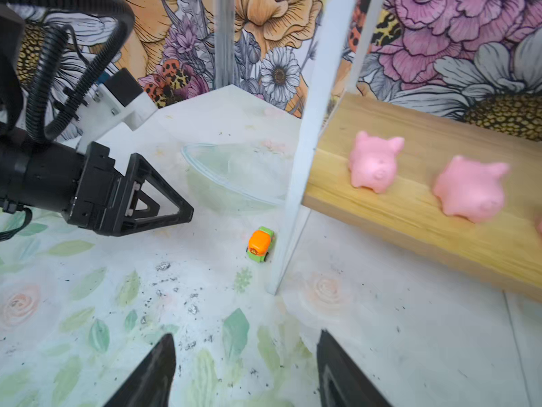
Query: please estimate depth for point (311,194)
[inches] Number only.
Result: 6.8
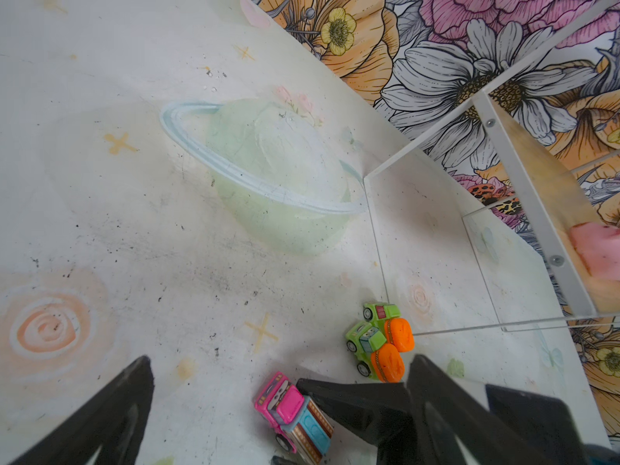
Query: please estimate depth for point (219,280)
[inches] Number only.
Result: 8.2
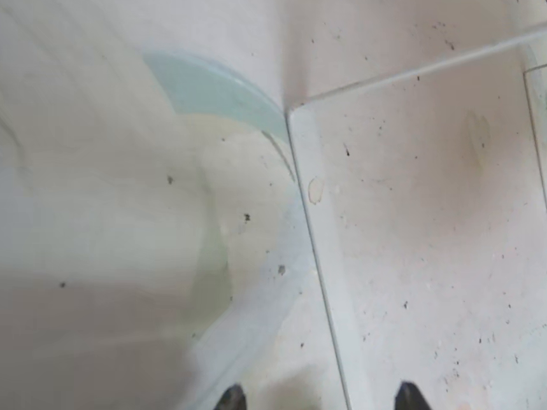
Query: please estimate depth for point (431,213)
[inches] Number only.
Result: 7.8
